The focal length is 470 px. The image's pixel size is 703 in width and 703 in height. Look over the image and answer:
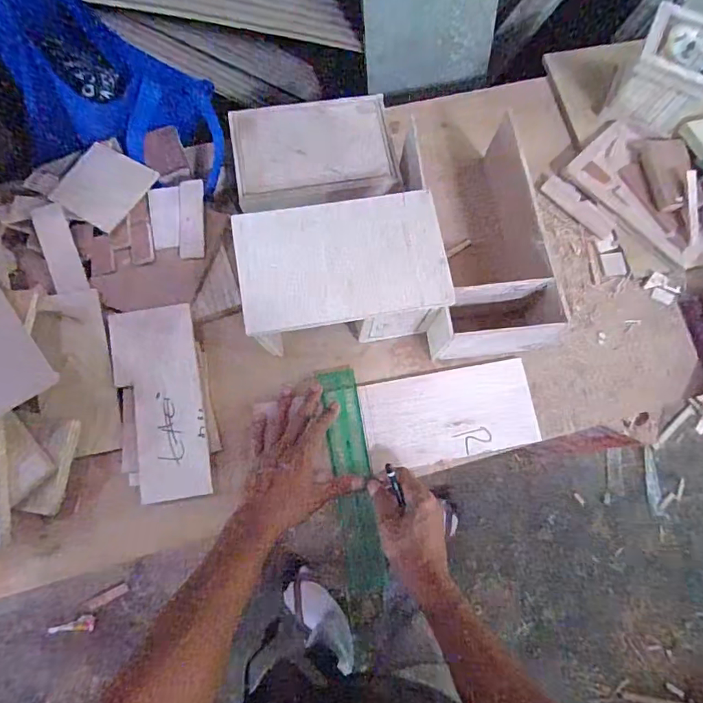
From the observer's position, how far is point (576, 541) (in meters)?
1.363

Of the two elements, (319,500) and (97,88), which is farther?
(97,88)

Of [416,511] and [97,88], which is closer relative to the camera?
[416,511]

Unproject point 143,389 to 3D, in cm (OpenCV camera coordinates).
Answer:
(-24.9, 4.6, 56.1)

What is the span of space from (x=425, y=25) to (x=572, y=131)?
311 mm

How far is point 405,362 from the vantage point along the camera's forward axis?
61.1 centimetres

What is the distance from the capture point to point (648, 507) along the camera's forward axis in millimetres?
1377

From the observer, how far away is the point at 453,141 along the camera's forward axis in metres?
0.712

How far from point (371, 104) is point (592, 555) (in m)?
1.344

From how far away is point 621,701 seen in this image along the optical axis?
125.0cm

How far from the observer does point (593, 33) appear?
0.901 meters

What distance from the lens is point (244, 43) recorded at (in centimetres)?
83.4

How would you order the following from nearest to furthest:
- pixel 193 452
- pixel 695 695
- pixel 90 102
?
1. pixel 193 452
2. pixel 90 102
3. pixel 695 695

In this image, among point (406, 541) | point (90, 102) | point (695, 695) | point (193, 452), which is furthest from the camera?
point (695, 695)

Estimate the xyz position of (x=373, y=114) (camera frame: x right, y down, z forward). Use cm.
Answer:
(3.1, -32.5, 64.4)

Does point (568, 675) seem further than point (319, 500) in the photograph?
Yes

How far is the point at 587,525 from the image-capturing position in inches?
53.99

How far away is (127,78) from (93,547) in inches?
23.36

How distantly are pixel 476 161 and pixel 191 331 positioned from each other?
47.6cm

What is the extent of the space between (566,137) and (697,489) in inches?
48.27

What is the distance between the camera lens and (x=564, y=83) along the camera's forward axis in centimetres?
73.9

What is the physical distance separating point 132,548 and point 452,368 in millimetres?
450

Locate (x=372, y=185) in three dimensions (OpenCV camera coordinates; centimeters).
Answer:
(2.7, -21.9, 61.7)
